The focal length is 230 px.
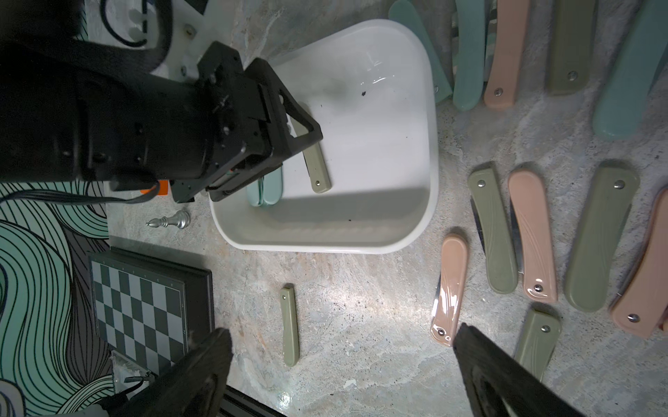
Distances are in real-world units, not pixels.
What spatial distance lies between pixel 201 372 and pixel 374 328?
0.704 feet

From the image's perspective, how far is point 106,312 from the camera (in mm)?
492

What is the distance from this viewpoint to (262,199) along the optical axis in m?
0.30

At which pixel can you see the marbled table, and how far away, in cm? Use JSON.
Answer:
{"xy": [361, 324], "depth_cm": 26.6}

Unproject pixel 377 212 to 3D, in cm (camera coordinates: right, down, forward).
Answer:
(4.1, 0.6, 24.4)

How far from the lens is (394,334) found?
250 millimetres

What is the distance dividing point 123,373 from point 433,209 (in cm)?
78.7

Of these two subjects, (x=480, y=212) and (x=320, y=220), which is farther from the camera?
(x=320, y=220)

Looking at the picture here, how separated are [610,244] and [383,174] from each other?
175 mm

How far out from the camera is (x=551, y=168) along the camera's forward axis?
18.1 centimetres

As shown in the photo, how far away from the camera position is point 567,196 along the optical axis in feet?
0.59

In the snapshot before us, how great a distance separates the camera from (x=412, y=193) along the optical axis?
22.7 cm

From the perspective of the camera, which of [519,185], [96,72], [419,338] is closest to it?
[96,72]

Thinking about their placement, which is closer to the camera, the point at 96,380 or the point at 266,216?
the point at 266,216

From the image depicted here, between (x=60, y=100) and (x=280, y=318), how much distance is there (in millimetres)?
287

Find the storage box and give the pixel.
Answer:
(324, 247)

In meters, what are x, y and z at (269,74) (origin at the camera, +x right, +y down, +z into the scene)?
(-0.050, -0.088, 0.169)

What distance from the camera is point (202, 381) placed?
7.8cm

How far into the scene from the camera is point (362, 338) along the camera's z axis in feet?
0.88
